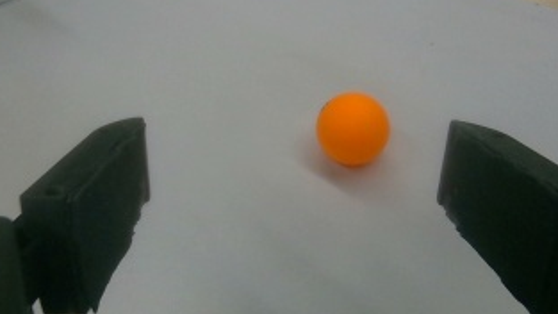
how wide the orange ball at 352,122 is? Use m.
Maybe 0.039 m.
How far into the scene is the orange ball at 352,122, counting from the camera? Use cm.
I'd say 20.5 cm.
